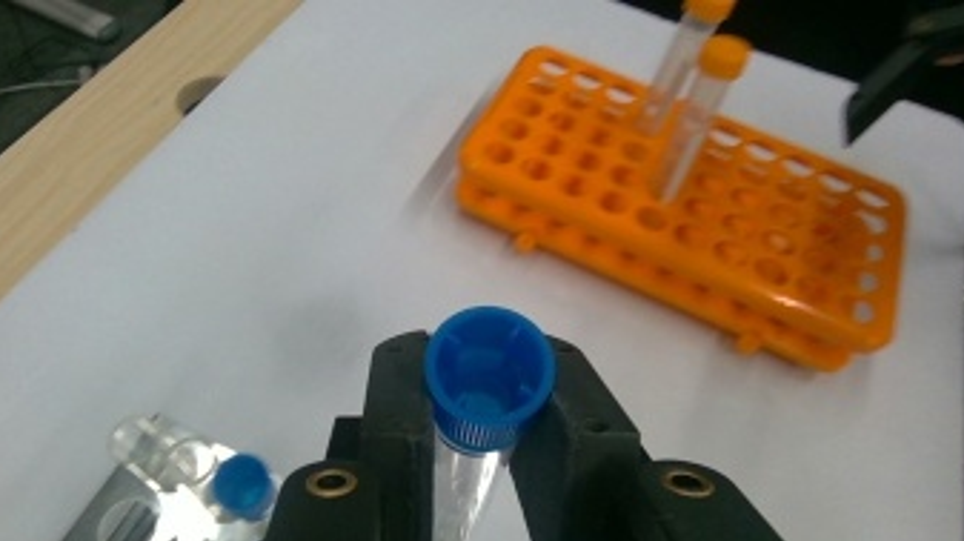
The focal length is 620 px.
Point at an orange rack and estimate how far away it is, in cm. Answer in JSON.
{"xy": [770, 250], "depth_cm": 34.1}
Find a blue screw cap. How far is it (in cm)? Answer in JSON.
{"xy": [487, 362], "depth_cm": 10.1}
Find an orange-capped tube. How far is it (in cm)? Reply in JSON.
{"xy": [725, 55], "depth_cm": 27.3}
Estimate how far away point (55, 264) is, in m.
0.342
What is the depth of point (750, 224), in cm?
33.7
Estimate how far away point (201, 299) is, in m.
0.339
